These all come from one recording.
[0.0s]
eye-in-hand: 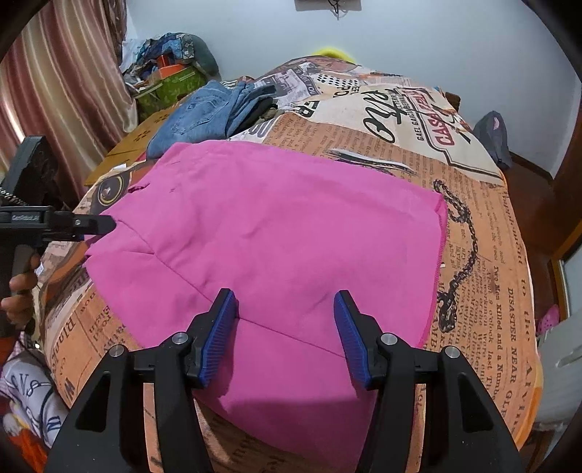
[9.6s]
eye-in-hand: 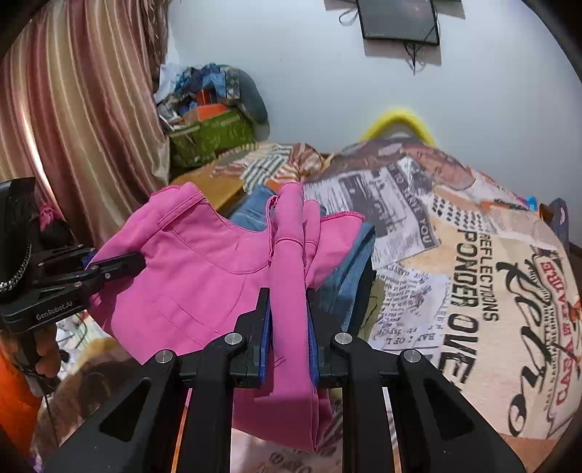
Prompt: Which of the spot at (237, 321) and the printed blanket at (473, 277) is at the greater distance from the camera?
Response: The printed blanket at (473, 277)

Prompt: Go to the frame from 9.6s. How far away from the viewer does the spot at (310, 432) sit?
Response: 7.4 centimetres

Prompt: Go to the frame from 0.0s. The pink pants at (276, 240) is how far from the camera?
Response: 15.0 centimetres

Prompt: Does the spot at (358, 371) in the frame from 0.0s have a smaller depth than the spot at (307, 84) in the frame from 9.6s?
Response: Yes

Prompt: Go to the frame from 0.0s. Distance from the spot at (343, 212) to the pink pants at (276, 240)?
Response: 5.7 centimetres

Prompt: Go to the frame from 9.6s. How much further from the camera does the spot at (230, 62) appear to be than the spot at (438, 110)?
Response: 34.1 centimetres

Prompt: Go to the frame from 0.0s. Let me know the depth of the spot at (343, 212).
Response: 16.6 centimetres

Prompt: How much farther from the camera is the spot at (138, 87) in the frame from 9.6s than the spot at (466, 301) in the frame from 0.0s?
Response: 85.7 centimetres

